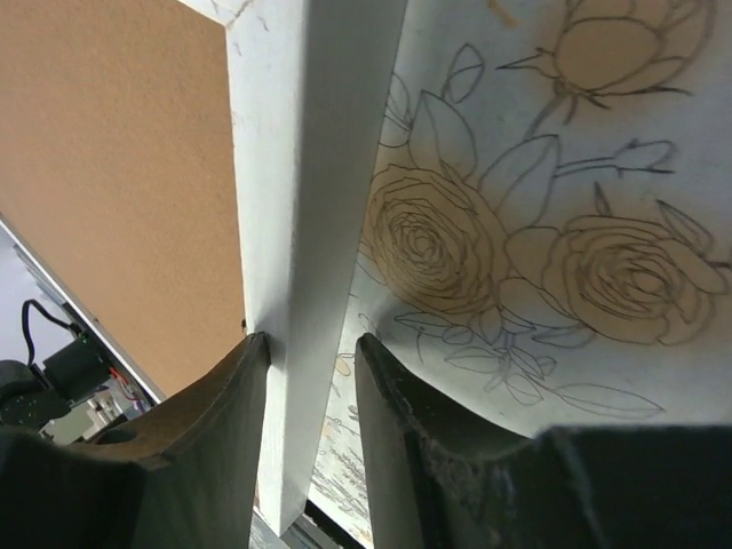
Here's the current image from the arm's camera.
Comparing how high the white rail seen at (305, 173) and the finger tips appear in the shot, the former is higher.
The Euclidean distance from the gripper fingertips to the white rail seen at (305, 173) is 64 mm.
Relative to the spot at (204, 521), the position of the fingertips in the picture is higher.
